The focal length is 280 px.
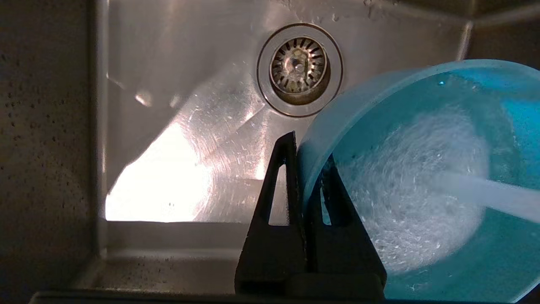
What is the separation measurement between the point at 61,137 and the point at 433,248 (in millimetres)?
304

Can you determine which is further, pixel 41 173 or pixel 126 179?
pixel 126 179

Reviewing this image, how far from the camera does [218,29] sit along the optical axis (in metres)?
0.303

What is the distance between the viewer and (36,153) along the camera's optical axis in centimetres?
20.7

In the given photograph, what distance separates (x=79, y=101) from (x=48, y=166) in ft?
0.249

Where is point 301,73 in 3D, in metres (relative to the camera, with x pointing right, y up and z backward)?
(0.037, 0.102, -0.334)

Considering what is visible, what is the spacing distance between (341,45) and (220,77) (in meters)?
0.155

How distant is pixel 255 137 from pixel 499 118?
0.252 meters

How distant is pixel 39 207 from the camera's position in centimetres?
21.7

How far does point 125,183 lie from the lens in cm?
32.7

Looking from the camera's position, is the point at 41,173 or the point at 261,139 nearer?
the point at 41,173

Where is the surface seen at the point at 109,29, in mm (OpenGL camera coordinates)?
(-169, 132, -277)

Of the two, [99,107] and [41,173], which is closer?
[41,173]

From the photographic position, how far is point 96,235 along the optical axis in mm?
338

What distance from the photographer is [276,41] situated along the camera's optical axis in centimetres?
31.7

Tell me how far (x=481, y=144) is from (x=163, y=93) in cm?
29.6

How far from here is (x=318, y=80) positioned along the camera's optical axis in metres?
0.341

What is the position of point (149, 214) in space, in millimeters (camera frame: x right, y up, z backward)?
(-156, -73, -343)

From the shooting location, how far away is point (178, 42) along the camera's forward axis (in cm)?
29.8

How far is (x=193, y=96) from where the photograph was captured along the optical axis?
31.7cm

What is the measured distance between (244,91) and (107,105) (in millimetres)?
154
